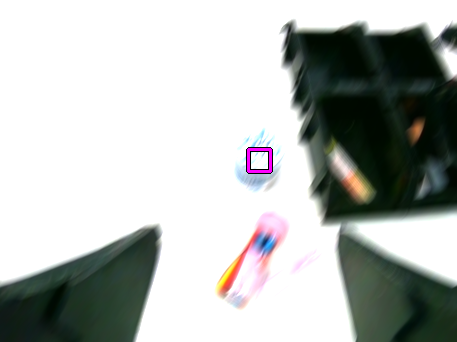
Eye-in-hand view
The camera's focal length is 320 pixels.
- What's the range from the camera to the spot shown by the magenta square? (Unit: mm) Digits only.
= 397
